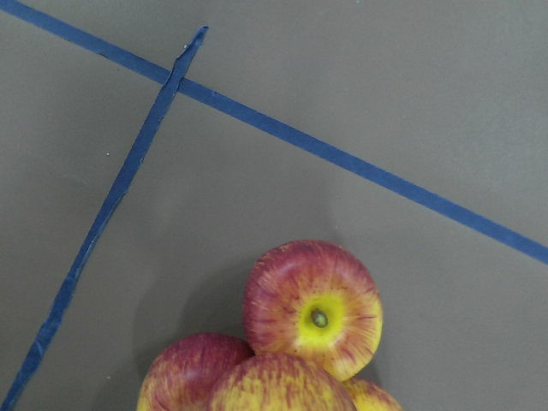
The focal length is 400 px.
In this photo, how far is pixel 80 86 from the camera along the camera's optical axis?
0.245 m

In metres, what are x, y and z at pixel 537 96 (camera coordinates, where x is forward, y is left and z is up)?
(0.255, -0.169, 0.072)

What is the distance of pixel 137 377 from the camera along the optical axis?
9.22 inches

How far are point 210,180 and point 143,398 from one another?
0.404 ft

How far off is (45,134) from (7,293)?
0.098 m

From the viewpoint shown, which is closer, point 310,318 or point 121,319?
point 310,318

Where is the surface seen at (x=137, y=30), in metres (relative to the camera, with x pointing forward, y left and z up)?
(0.249, 0.086, 0.111)

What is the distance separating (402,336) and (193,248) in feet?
0.448

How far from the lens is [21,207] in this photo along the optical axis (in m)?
0.239

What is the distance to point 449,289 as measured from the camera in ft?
0.803

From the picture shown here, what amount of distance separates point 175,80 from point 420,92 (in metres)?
0.154

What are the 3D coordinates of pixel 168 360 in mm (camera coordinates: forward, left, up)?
(194, 52, -74)

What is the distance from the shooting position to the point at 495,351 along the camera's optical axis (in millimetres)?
243

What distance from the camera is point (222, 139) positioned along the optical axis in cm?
24.6

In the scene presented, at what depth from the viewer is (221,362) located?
189mm

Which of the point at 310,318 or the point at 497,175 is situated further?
the point at 497,175

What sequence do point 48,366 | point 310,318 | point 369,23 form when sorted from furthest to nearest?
point 369,23 > point 48,366 > point 310,318

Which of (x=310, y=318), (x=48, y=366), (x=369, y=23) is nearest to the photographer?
(x=310, y=318)

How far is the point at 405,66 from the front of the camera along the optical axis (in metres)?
0.253

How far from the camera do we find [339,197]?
0.807ft

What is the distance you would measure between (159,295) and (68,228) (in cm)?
6.8

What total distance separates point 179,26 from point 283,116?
0.086 m

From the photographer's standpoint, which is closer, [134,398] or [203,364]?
[203,364]
